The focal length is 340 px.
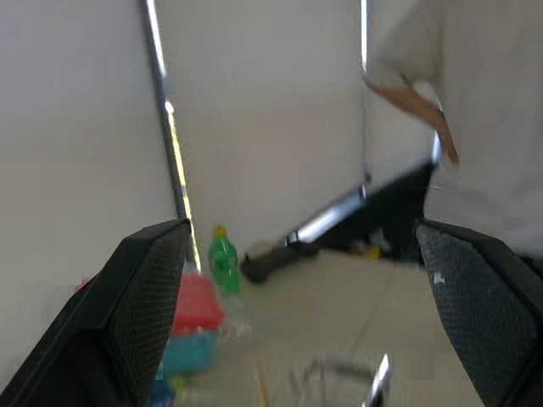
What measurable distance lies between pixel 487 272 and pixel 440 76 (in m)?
1.001

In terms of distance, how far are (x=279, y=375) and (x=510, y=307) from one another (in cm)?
49.9

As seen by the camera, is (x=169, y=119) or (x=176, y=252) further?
(x=169, y=119)

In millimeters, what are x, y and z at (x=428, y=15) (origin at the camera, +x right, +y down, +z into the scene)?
(416, -503, 878)

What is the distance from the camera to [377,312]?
2.042ft

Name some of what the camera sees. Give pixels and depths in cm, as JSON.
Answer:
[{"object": "person", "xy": [457, 86], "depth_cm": 87.2}]

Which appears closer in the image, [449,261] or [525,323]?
[525,323]

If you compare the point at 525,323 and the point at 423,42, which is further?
the point at 423,42

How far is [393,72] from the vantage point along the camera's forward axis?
981 mm

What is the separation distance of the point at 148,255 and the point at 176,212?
929mm

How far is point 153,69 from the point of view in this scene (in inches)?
32.48

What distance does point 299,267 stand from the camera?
817 mm

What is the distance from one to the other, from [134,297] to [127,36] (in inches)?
34.14

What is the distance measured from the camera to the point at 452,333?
0.087m

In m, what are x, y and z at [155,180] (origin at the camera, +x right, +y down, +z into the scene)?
(-0.305, -0.065, 0.886)

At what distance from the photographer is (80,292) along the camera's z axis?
67 millimetres

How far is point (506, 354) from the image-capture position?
66 millimetres

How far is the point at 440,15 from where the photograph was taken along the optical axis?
0.860m
